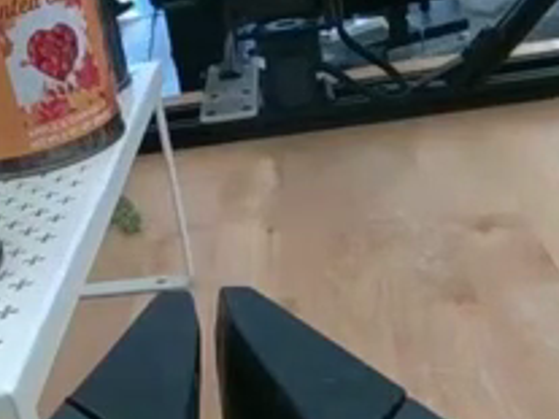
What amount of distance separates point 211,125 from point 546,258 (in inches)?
13.46

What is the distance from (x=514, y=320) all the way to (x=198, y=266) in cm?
19.3

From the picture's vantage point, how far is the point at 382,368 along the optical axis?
17.13 inches

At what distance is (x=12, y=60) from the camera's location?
0.316 metres

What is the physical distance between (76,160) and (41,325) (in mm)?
129

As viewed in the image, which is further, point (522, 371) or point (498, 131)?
point (498, 131)

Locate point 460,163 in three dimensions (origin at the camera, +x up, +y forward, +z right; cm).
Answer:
(3.4, 66.3, 12.6)

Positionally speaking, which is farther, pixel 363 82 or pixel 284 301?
pixel 363 82

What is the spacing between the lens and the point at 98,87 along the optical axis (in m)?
0.346

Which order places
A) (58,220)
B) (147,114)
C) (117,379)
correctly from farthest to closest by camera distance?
(147,114), (58,220), (117,379)

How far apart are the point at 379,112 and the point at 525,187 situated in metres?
0.195

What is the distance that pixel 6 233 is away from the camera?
282 mm

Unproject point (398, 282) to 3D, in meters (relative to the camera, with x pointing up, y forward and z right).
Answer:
(-0.040, 0.510, 0.063)

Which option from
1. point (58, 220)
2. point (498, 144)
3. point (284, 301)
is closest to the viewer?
point (58, 220)

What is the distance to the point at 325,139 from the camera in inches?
29.66

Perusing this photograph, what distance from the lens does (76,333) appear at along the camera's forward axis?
495mm

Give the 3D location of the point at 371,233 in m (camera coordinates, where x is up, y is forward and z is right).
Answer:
(-0.015, 0.575, 0.055)

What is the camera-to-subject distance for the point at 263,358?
8.6 centimetres

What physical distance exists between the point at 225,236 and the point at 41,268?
344 millimetres

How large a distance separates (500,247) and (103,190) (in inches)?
11.49

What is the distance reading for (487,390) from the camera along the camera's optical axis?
0.413m

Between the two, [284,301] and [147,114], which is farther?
[284,301]

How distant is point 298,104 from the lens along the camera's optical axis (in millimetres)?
775
